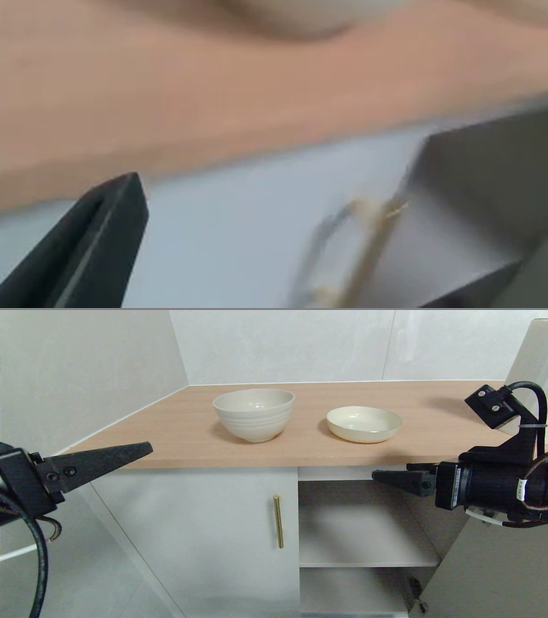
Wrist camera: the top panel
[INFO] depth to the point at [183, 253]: 0.300 m
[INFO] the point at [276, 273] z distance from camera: 0.375 m
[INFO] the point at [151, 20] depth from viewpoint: 0.271 m
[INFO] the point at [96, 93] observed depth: 0.232 m
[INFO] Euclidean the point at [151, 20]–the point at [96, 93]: 0.055 m
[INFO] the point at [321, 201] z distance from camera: 0.338 m
